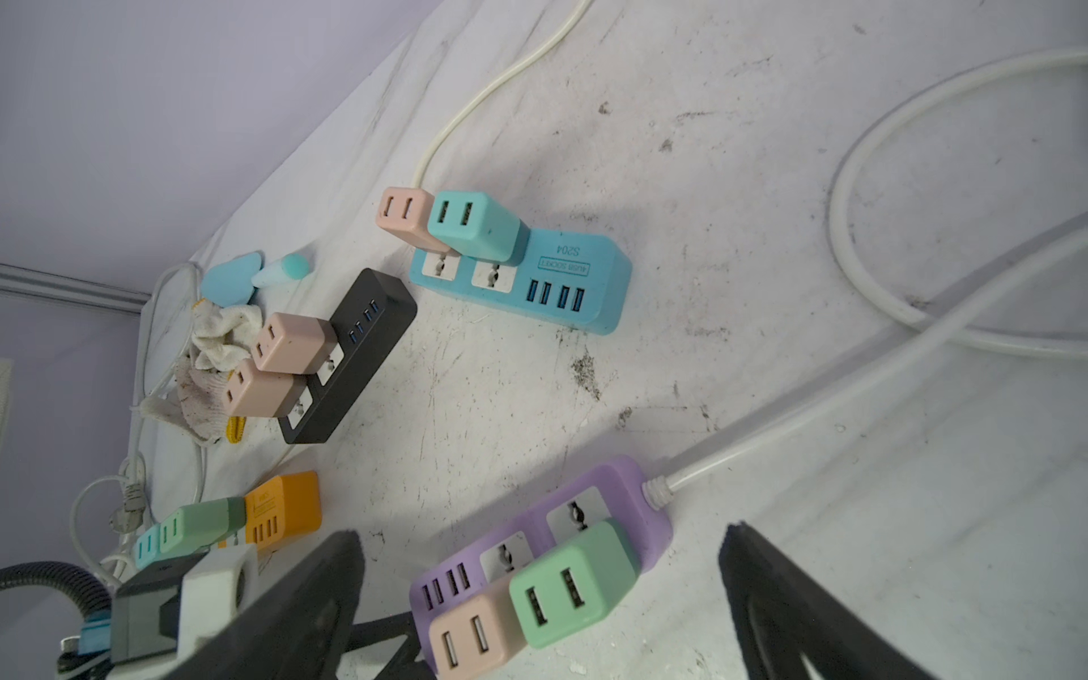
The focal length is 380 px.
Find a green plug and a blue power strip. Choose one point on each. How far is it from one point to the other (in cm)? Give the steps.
Green plug: pixel (572, 586), depth ~ 15.6 cm
Blue power strip: pixel (564, 287), depth ~ 22.3 cm
Gap across the image ~ 12.1 cm
Depth gap = 22.3 - 15.6 = 6.7 cm
Straight-line distance = sqrt(gap across the image**2 + depth gap**2) = sqrt(12.1**2 + 6.7**2) = 13.8 cm
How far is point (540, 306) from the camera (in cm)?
22.8
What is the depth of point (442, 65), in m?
0.36
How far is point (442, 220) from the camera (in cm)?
21.9
